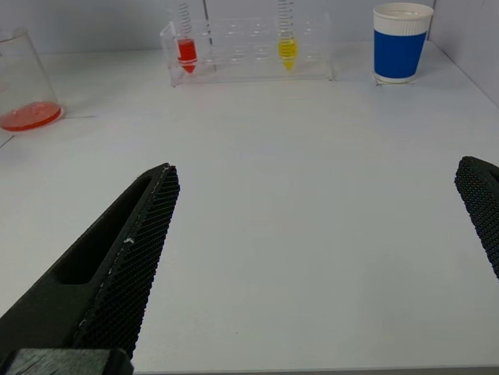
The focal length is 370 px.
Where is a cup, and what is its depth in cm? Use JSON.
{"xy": [403, 18], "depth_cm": 45.5}
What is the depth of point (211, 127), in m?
0.44
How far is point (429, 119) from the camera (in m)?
0.44
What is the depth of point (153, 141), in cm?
42.2
